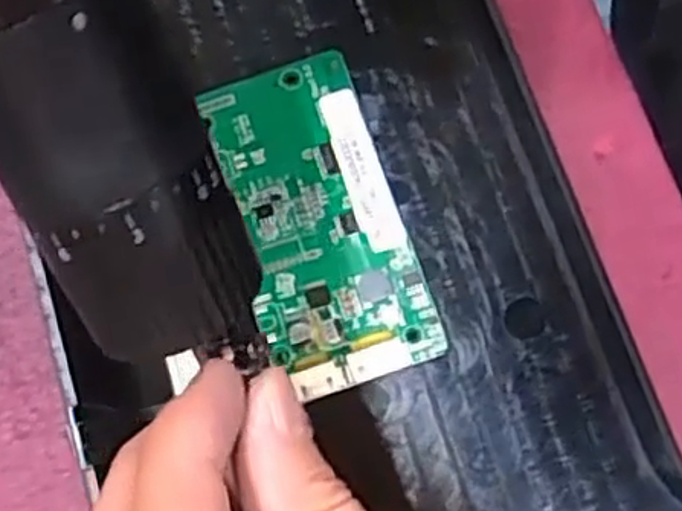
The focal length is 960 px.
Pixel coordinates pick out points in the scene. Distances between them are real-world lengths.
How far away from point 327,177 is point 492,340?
0.065 meters

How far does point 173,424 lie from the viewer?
16.0 centimetres

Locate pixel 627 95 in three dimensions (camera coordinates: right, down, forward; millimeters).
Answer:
(86, -48, 289)

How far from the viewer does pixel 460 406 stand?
0.874 feet

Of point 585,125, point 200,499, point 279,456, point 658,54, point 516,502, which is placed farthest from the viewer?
point 658,54

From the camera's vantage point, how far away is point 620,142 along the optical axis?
286 millimetres

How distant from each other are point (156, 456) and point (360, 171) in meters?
0.136

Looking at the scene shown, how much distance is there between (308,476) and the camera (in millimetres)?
171

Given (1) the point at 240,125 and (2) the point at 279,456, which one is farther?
(1) the point at 240,125

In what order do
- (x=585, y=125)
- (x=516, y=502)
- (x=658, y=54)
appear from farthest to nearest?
1. (x=658, y=54)
2. (x=585, y=125)
3. (x=516, y=502)

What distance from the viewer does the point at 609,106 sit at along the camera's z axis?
28.8 centimetres

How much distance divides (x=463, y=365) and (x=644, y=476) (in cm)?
5.5

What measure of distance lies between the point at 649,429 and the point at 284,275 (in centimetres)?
10.7

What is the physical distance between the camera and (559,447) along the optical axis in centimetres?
26.1

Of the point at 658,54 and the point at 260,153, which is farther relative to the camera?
the point at 658,54

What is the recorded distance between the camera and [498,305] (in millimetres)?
272

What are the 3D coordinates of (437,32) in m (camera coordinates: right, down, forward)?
(0.029, -0.067, 0.289)

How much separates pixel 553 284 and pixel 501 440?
46 mm

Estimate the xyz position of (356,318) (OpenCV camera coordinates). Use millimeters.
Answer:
(4, 17, 266)

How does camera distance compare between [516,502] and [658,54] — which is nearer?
[516,502]

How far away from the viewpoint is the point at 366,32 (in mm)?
291

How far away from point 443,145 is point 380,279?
0.152ft

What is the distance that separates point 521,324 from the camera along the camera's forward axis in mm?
270
